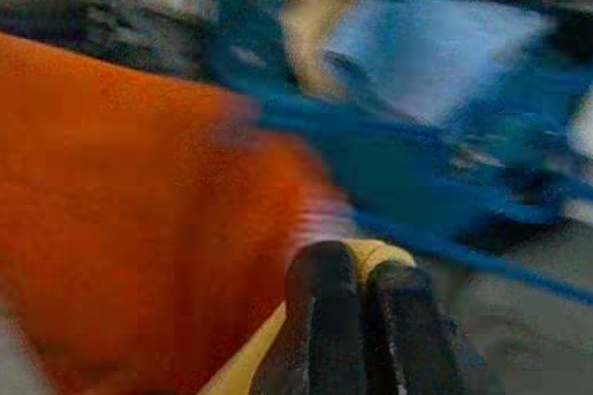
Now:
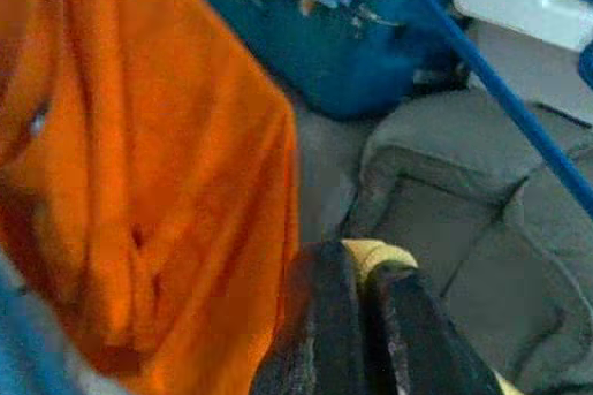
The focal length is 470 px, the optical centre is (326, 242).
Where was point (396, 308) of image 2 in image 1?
on the gripper
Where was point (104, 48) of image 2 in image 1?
hidden
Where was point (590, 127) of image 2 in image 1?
out of view
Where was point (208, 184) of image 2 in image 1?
out of view
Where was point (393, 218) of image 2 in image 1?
hidden
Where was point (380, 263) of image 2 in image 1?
on the gripper
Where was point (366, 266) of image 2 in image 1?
on the gripper
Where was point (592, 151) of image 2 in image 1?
out of view
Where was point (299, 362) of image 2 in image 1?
on the gripper
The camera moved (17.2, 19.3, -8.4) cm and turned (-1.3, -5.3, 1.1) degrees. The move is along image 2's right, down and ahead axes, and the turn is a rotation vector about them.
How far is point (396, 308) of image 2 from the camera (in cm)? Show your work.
Same point in image 1: it moves with the camera, so can't triangulate
Depth by eye ≈ 6.9 cm
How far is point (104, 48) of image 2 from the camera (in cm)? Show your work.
Same point in image 1: hidden, so can't triangulate
Depth by eye ≈ 31.9 cm
